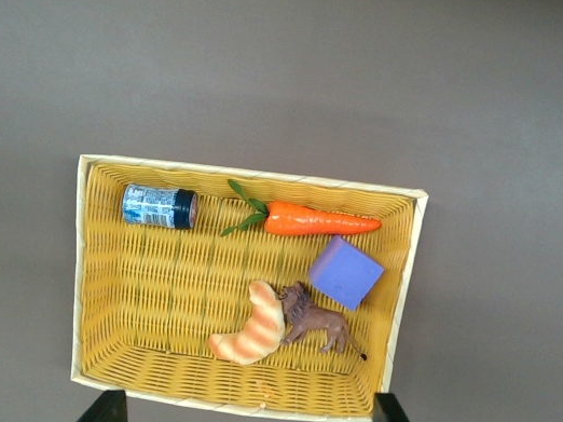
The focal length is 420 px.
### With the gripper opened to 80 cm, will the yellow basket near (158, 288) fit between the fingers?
Yes.

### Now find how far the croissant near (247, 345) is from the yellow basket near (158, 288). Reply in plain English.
Approximately 14.1 cm.

